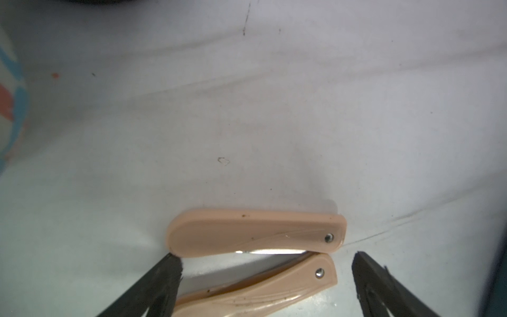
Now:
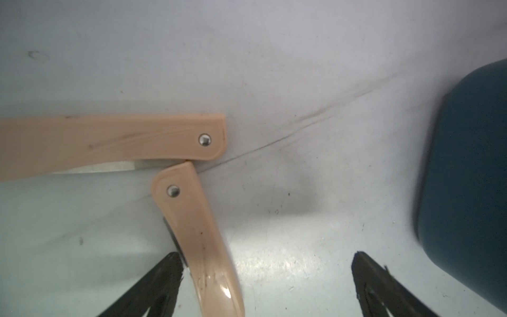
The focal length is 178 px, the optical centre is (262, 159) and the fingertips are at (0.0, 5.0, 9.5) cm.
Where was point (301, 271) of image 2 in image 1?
out of view
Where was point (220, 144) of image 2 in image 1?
[339, 242]
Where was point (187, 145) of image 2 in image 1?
[317, 241]
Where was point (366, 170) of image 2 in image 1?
[443, 266]
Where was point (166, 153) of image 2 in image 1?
[301, 246]
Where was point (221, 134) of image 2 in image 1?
[341, 235]
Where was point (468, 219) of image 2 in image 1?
out of view
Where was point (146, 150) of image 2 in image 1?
[288, 243]
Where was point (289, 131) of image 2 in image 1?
[385, 228]
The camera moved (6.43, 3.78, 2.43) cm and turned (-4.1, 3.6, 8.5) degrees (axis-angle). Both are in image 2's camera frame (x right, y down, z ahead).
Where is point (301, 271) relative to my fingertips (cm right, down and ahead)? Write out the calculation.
Same point in image 1: out of view, so can't triangulate
Depth by eye ~ 11.7 cm
Right of the camera ~ 2.6 cm
Down from the camera ~ 6.9 cm
From the fingertips = (right, down, depth) - fingertips = (2.6, 6.9, 11.7) - (0.0, 5.0, 9.5) = (2.6, 1.9, 2.2) cm
Between the fingers? no
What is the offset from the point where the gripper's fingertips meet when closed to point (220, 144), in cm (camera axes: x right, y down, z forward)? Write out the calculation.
Same point in image 1: (339, 242)
Lens distortion: small
Corrected for the turn = (339, 242) rotated by (4.1, -3.6, -8.5) degrees = (334, 214)
Parallax in x = 334 - 220 = 114 px
Pixels from centre = 334 - 262 = 72 px
Depth = (focal length * move right - pixels from centre * move ahead) / parallax = (178 * 6.43 - 72 * 2.43) / 114 = (1144.54 - 174.96) / 114 = 969.58 / 114 = 8.5 cm
Right of the camera = (x - centre x) * depth / focal length = (220 - 262) * 8.5 / 178 = -2.0 cm
Down from the camera = (y - centre y) * depth / focal length = (144 - 159) * 8.5 / 178 = -0.7 cm
From the fingertips = (right, down, depth) - fingertips = (-2.0, -0.7, 8.5) - (0.0, 5.0, 9.5) = (-2.0, -5.7, -1.0) cm
Between the fingers? no
